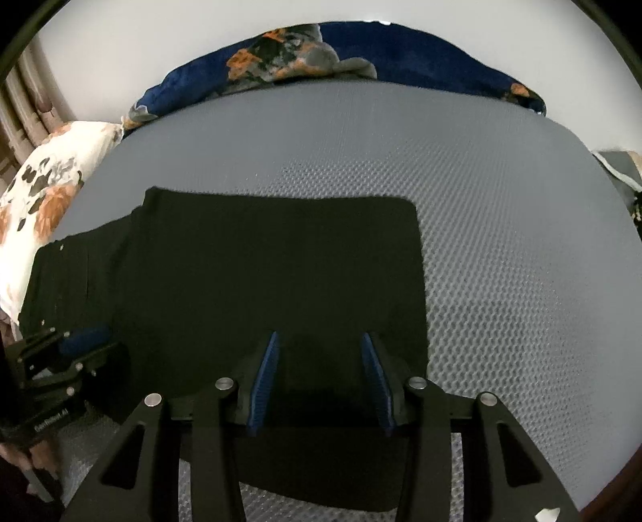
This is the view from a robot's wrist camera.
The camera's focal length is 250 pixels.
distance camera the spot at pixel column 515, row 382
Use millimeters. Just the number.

112

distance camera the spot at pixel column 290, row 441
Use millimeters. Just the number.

112

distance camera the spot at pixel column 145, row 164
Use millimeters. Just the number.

312

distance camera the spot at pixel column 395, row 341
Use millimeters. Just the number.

136

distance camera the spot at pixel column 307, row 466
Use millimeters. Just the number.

101

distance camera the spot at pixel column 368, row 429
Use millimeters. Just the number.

110

